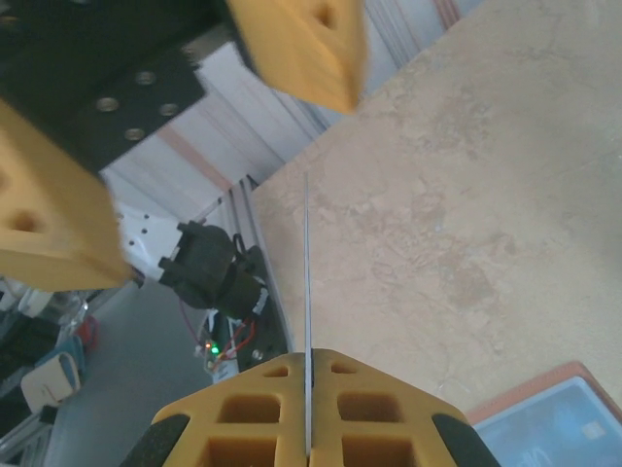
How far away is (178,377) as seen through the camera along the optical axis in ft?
1.799

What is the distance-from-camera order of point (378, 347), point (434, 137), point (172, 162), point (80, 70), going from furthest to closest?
point (172, 162) → point (434, 137) → point (378, 347) → point (80, 70)

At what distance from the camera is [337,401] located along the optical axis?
0.229ft

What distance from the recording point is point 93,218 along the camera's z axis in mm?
91

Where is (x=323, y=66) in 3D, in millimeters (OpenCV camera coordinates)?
(3, -39, 90)

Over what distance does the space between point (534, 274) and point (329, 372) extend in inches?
12.68

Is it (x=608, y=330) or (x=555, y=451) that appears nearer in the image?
(x=555, y=451)

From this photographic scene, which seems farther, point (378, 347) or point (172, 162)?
point (172, 162)

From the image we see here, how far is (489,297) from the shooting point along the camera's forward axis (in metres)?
0.349

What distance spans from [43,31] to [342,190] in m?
0.472

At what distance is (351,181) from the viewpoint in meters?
0.563

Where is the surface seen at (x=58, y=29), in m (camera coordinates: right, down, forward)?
(-0.074, -0.059, 0.112)

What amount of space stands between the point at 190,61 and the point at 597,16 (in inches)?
21.42

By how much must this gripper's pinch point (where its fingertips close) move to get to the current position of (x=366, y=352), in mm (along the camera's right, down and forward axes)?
(59, 90, 298)

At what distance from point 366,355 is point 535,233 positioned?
0.656 feet

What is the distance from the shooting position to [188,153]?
715 mm

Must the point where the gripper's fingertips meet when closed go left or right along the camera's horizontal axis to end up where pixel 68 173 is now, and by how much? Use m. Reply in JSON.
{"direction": "left", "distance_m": 0.064}

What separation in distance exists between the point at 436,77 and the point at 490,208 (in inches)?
10.94

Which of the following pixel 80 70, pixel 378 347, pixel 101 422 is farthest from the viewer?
pixel 101 422

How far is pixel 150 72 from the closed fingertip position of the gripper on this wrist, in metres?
0.112

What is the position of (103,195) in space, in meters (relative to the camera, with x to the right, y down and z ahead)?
(-0.064, -0.011, 0.119)

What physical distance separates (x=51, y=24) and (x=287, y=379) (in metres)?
0.119

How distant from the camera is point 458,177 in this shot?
1.471ft

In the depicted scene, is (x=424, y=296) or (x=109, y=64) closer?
(x=109, y=64)

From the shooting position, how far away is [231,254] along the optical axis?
0.460 meters

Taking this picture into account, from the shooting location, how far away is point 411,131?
21.46 inches

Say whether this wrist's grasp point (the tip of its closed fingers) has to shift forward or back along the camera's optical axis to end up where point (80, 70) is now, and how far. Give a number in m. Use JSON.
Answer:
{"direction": "forward", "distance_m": 0.027}
